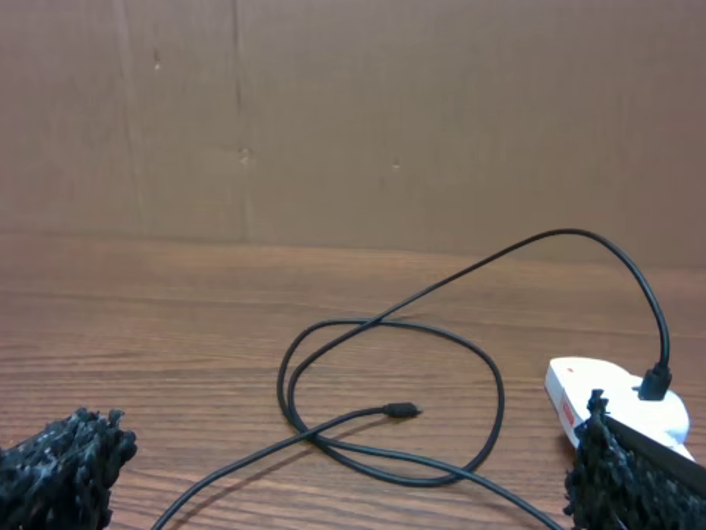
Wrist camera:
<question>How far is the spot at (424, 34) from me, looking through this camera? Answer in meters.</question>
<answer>0.534 meters</answer>
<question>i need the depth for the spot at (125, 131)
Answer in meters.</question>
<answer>0.604 meters</answer>
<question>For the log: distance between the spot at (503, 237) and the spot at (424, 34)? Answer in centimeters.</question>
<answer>26.7 centimeters</answer>
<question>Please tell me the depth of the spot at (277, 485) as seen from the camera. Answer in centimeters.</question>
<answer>30.2 centimeters</answer>
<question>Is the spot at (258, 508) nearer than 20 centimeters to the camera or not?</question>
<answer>no</answer>
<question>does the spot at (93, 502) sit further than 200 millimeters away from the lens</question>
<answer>no</answer>
